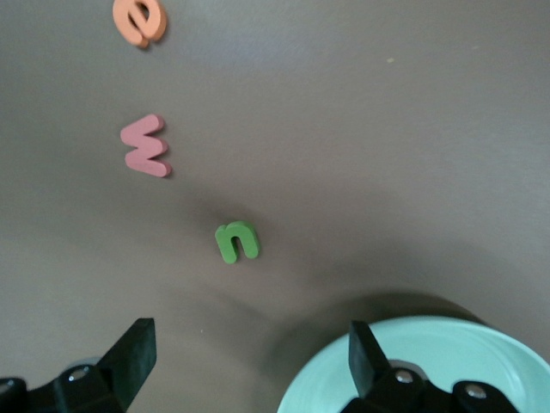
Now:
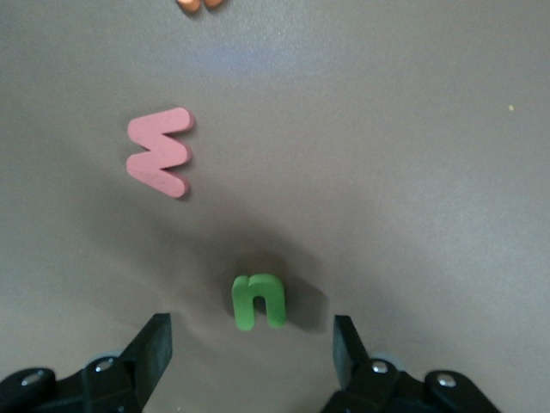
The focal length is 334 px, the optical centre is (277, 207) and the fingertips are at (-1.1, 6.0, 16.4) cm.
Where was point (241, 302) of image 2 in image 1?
[223, 243]
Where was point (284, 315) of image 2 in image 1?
[257, 248]
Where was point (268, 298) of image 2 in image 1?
[242, 237]
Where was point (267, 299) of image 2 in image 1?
[241, 238]
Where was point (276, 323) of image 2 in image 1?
[251, 254]
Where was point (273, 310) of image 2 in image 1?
[247, 245]
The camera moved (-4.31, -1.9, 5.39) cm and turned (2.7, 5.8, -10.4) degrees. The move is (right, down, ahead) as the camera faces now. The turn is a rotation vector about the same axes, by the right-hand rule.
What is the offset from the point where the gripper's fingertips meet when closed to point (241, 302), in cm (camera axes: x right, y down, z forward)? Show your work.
Match in image 1: (223, 243)
Lens distortion: small
With the camera's turn undone = (223, 243) rotated by (-2.7, -5.8, 10.4) degrees = (180, 246)
Disparity in x = 180 − 241 = -61 px
Pixels from centre = 180 − 277 = -97 px
Depth = (focal length × move right − pixels from centre × move ahead) / disparity = (334 × (-4.31) − (-97) × 5.39) / (-61) = (-1439.54 − (-522.83)) / (-61) = -916.71 / (-61) = 15.0 cm
Right of the camera = (x − centre x) × depth / focal length = (241 − 277) × 15.0 / 334 = -1.6 cm
Down from the camera = (y − centre y) × depth / focal length = (302 − 207) × 15.0 / 334 = 4.3 cm
From the fingertips = (right, down, depth) − fingertips = (-1.6, 4.3, 15.0) − (-1.1, 6.0, 16.4) = (-0.5, -1.7, -1.4) cm
Would the fingertips close on that exact spot? no
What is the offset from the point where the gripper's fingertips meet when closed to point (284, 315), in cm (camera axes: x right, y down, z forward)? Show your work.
Match in image 1: (257, 248)
Lens distortion: small
With the camera's turn undone = (257, 248) rotated by (-2.7, -5.8, 10.4) degrees = (214, 257)
Disparity in x = 214 − 284 = -70 px
Pixels from centre = 214 − 277 = -63 px
Depth = (focal length × move right − pixels from centre × move ahead) / disparity = (334 × (-4.31) − (-63) × 5.39) / (-70) = (-1439.54 − (-339.57)) / (-70) = -1099.97 / (-70) = 15.7 cm
Right of the camera = (x − centre x) × depth / focal length = (284 − 277) × 15.7 / 334 = 0.3 cm
Down from the camera = (y − centre y) × depth / focal length = (315 − 207) × 15.7 / 334 = 5.1 cm
From the fingertips = (right, down, depth) − fingertips = (0.3, 5.1, 15.7) − (-1.1, 6.0, 16.4) = (1.4, -0.9, -0.7) cm
Would the fingertips close on that exact spot? yes
